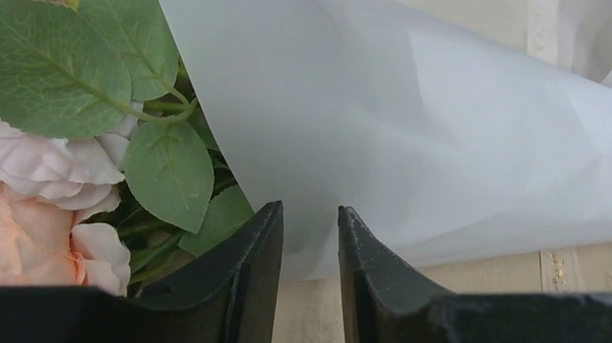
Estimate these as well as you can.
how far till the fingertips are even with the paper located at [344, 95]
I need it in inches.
1.4 inches
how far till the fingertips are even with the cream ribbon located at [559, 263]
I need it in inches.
1.2 inches
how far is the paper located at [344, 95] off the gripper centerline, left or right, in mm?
right 13 millimeters
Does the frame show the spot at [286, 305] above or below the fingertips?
below
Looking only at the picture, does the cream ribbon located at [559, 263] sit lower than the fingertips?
yes
